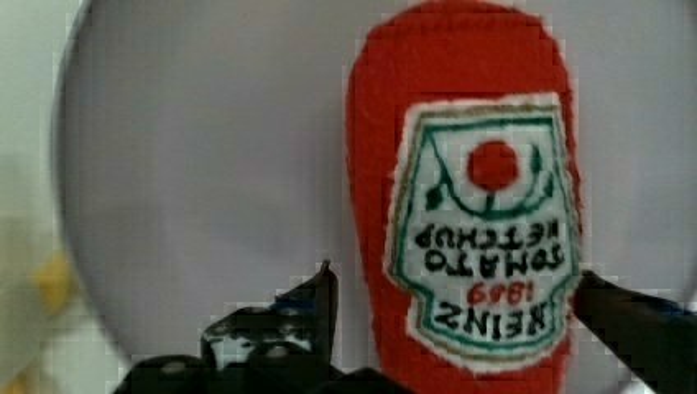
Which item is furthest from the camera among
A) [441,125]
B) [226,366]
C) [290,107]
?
[290,107]

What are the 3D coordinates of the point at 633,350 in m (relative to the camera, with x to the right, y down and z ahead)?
(0.075, 0.043, 0.138)

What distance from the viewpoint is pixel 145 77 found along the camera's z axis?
18.5 cm

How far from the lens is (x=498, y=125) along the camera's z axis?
145 mm

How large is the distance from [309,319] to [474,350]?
6.1 cm

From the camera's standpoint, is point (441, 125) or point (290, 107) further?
point (290, 107)

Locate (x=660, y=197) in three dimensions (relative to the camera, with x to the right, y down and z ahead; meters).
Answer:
(0.122, 0.002, 0.205)

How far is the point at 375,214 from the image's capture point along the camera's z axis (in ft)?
0.505

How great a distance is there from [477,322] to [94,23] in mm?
164

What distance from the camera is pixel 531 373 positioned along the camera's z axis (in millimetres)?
155

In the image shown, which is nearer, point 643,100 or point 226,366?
point 226,366

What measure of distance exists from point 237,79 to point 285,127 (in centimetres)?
2.5

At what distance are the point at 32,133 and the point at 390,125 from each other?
0.142 metres

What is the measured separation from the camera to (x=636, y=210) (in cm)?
20.6

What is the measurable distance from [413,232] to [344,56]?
0.082 m

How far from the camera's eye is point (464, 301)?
15.2 centimetres

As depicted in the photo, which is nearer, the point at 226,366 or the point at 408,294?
the point at 226,366

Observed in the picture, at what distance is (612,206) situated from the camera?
0.207 m

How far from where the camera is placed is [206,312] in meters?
0.201

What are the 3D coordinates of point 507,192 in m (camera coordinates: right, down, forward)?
(0.043, 0.000, 0.146)

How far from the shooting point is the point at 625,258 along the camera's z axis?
208 mm

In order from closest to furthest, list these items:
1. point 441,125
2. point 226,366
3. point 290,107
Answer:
1. point 226,366
2. point 441,125
3. point 290,107

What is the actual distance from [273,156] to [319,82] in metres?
0.034
